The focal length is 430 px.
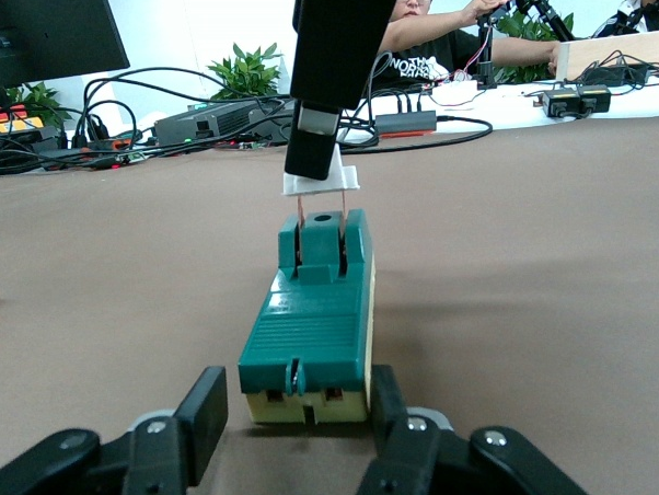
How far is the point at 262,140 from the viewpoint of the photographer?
2.222 feet

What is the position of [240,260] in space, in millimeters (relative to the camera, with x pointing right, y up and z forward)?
(-62, -9, 297)

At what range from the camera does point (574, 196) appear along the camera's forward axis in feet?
1.079

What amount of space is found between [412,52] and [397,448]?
1784 millimetres

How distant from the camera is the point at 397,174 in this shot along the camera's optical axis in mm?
444

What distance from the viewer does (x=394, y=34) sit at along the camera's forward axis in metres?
1.417

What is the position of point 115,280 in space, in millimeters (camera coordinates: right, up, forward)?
(-147, -23, 291)

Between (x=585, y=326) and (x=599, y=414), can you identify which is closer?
(x=599, y=414)

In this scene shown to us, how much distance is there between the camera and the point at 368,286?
195mm

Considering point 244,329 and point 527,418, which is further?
point 244,329

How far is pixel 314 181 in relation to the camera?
209mm

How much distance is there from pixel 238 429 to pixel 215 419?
0.017 m

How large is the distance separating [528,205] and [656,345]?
0.172 m

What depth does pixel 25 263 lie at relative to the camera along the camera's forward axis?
0.342 meters

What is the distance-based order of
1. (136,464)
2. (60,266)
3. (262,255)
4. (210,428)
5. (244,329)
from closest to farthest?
(136,464) < (210,428) < (244,329) < (262,255) < (60,266)

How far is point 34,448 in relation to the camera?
0.341 feet

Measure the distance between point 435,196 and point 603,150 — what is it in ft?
0.699

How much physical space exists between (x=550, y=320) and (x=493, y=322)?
26mm

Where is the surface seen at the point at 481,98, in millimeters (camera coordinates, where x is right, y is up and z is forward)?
(351, 346, 972)

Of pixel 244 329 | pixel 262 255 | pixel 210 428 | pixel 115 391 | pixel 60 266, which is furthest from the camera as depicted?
pixel 60 266

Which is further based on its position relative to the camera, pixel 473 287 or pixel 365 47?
pixel 473 287

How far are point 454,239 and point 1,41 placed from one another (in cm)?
93.0

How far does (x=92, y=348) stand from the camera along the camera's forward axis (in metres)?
0.218
